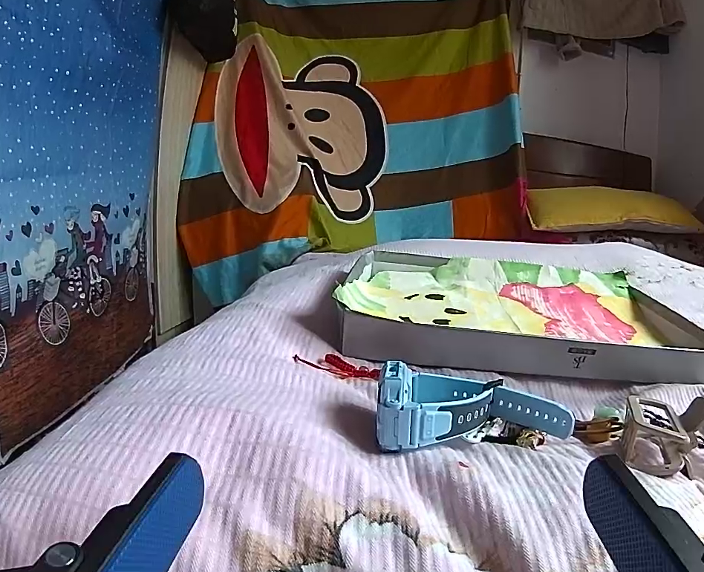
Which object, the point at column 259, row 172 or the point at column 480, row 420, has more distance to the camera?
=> The point at column 259, row 172, I'd say.
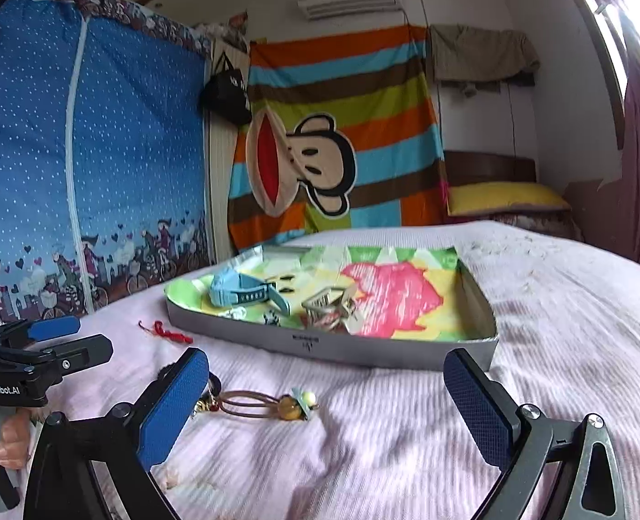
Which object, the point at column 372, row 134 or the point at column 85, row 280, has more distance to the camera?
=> The point at column 372, row 134, I'd say.
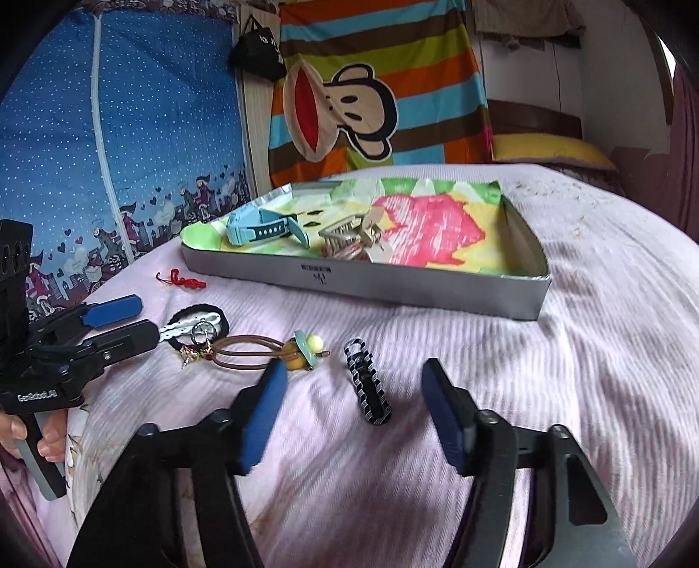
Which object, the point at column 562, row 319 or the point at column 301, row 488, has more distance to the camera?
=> The point at column 562, row 319, I'd say.
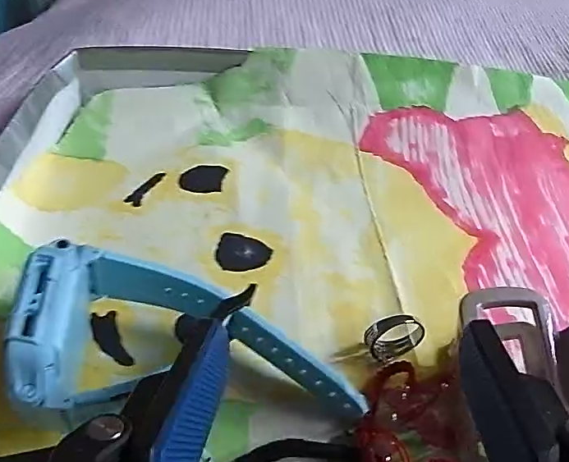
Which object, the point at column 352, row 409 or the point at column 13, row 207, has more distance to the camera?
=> The point at column 13, row 207, I'd say.
